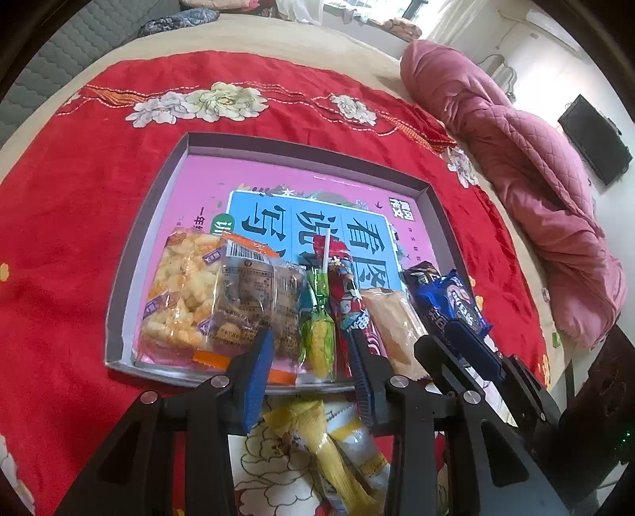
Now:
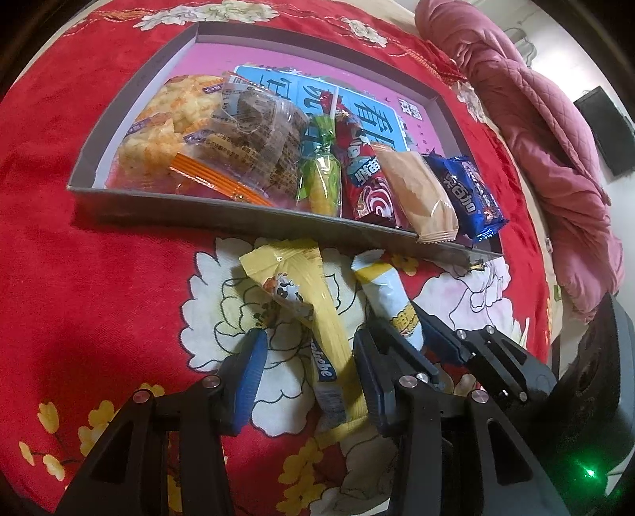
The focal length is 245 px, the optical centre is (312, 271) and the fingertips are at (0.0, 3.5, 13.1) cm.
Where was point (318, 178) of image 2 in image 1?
[314, 342]
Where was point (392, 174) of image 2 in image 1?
[380, 324]
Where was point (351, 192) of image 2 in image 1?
[344, 345]
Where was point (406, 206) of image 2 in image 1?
[392, 355]
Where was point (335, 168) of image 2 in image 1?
[329, 328]
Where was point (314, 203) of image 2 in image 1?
[313, 363]
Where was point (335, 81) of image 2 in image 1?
[327, 196]
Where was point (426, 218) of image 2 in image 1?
[408, 367]
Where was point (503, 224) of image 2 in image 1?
[487, 330]
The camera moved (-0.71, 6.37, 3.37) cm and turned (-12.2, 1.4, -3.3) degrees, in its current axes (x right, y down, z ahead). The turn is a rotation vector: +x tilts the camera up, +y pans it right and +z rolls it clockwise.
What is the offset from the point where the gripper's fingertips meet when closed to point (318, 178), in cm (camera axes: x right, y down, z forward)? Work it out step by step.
Same point in image 1: (314, 342)
Lens distortion: small
With the camera's turn undone = (314, 342) rotated by (12.2, -1.4, 3.3) degrees = (306, 288)
Parallax in y = 288 − 178 = 110 px
Pixels from centre = 288 − 271 = 17 px
Depth = (focal length × move down − pixels from centre × move ahead) ÷ parallax = (245 × 6.37 − 17 × 3.37) ÷ 110 = (1560.65 − 57.29) ÷ 110 = 1503.36 ÷ 110 = 13.7 cm
Right of the camera ≈ 0.3 cm
Down from the camera ≈ -5.4 cm
From the fingertips = (right, down, depth) − fingertips = (0.3, -5.4, 13.7) − (0.0, 3.5, 13.1) = (0.3, -8.9, 0.6) cm
If I closed now, would that point be between the fingertips? no
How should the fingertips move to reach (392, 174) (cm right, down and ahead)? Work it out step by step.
Same point in image 1: (380, 324)
Lens distortion: too large to triangulate
Depth ≈ 13.8 cm
Right of the camera ≈ 5.0 cm
Down from the camera ≈ -6.1 cm
From the fingertips = (right, down, depth) − fingertips = (5.0, -6.1, 13.8) − (0.0, 3.5, 13.1) = (5.0, -9.6, 0.7) cm
If I closed now, would that point be between the fingertips? no
